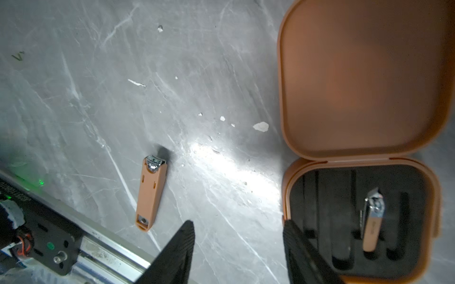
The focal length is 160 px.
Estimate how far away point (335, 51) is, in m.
0.112
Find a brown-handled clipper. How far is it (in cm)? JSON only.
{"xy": [154, 165], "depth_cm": 15.5}
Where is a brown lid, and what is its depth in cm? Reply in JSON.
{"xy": [365, 55], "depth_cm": 11.0}
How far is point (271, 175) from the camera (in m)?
0.150
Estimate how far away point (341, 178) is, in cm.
12.7
